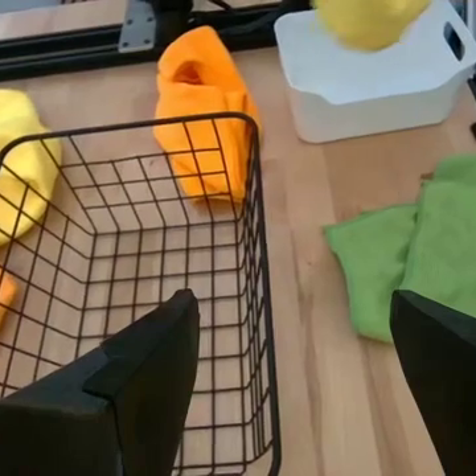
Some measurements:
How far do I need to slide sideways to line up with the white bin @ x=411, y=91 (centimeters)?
15 cm right.
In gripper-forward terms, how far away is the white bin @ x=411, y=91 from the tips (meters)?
0.37 m.
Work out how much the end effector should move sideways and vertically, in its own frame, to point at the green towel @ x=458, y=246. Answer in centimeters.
17 cm right, 8 cm down.
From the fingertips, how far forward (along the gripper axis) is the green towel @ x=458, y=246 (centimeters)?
26 cm.
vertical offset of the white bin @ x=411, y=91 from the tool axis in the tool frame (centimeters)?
5 cm up.
